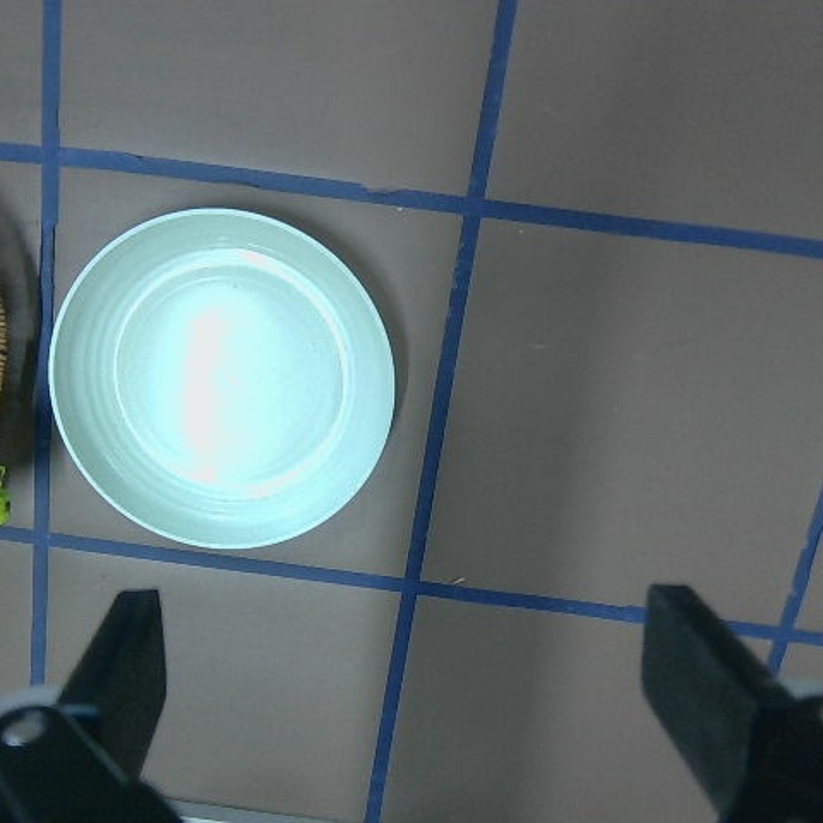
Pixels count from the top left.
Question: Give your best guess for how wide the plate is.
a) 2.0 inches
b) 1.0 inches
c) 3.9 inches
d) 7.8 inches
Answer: d) 7.8 inches

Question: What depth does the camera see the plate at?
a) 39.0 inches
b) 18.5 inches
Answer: b) 18.5 inches

